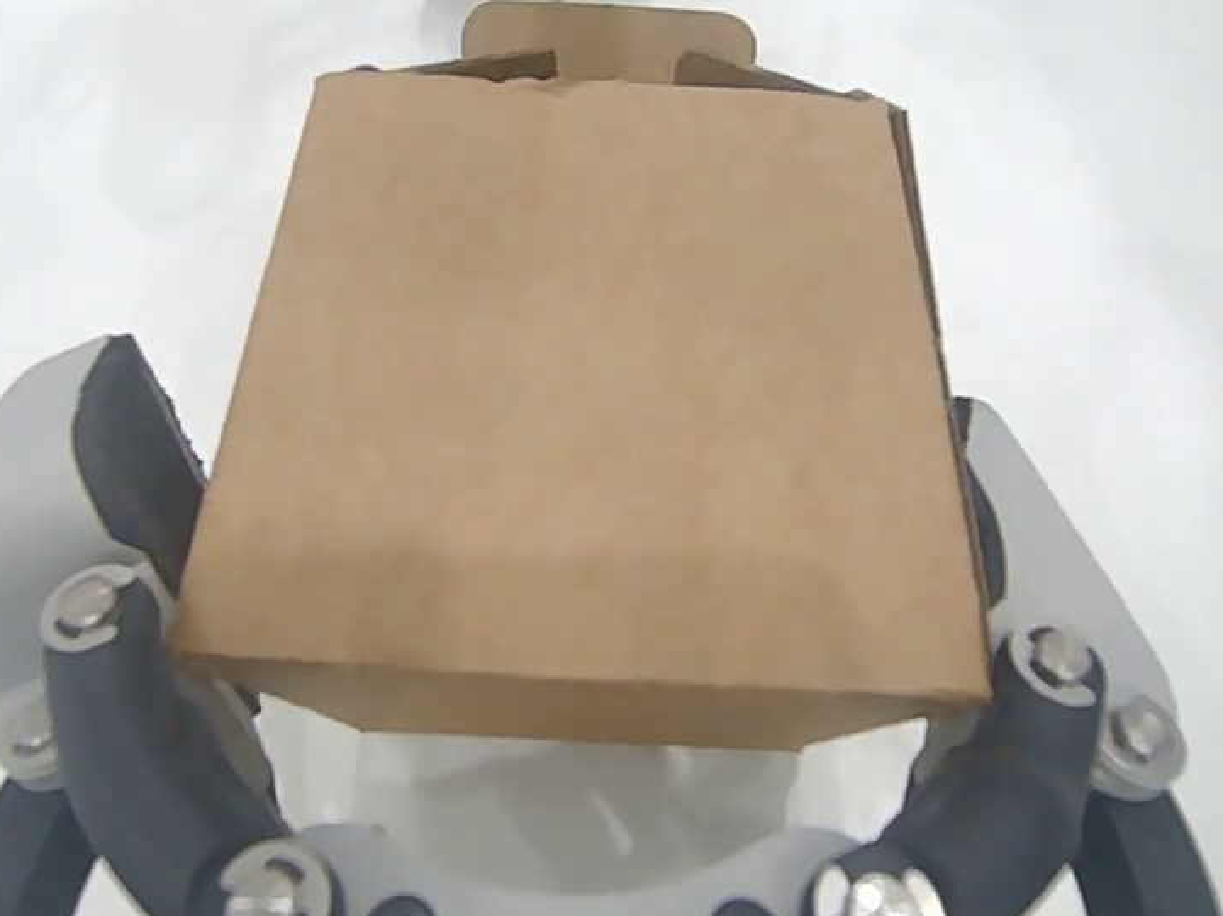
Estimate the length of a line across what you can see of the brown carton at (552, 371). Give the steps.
Actual span ≈ 8.4 cm
Edges: (242, 355), (949, 392)
Span in pixels = √((949 - 242)² + (392 - 355)²) = 708 px
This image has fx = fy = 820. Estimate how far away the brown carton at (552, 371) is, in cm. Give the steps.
Depth = focal length · actual span / span in pixels = 820 · 8.4 / 708 = 9.7 cm
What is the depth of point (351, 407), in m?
0.09
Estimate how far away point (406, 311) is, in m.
0.10
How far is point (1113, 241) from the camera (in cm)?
20.4
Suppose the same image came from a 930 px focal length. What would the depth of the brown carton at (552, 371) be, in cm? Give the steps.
Depth = focal length · actual span / span in pixels = 930 · 8.4 / 708 = 11.0 cm
